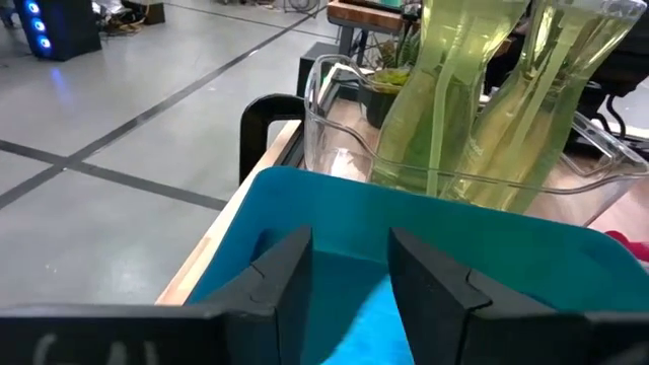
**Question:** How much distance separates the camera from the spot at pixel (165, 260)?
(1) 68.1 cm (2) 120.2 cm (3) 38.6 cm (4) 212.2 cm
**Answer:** (2)

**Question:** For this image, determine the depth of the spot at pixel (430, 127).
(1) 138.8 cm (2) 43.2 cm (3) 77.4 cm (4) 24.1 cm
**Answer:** (4)

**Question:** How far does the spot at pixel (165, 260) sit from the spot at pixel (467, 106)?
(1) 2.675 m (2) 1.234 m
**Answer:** (2)

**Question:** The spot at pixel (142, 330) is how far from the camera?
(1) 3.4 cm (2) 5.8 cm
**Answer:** (1)

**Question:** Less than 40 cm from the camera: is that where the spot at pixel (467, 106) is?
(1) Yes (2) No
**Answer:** (1)

